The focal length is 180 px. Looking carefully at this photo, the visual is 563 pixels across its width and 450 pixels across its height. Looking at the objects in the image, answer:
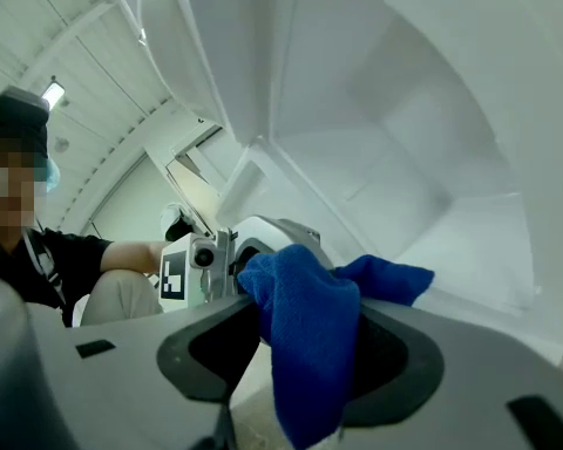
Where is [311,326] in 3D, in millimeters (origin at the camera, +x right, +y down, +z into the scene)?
(14, 48, 77)

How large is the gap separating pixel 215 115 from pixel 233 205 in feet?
0.847

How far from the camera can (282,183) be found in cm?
29.0

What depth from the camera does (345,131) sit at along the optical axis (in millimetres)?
260

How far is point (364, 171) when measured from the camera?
0.265 metres

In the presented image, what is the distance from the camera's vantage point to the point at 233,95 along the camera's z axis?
150 millimetres

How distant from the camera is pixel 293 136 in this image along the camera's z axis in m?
0.257

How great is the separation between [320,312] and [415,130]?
0.306 metres

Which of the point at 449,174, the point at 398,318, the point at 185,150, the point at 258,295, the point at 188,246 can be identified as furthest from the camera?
the point at 185,150

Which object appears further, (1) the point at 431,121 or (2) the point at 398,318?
(1) the point at 431,121

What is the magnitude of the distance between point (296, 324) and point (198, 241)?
12.3cm

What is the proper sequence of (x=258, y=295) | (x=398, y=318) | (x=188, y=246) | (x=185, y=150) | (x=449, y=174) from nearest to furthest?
(x=398, y=318) → (x=258, y=295) → (x=188, y=246) → (x=449, y=174) → (x=185, y=150)

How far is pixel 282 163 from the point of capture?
27.5 centimetres

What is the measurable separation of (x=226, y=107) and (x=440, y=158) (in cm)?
32.2

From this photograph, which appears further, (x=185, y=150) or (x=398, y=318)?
(x=185, y=150)

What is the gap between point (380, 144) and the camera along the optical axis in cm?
26.0

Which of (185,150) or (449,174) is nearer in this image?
(449,174)

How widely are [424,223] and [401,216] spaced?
49mm

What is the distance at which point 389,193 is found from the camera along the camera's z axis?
266 mm

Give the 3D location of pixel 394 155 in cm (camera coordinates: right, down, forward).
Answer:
(19.6, -11.9, 25.9)

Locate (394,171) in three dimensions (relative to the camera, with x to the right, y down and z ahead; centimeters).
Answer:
(19.4, -9.0, 26.1)

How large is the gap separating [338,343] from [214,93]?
22.2 cm

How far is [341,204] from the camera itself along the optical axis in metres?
0.271
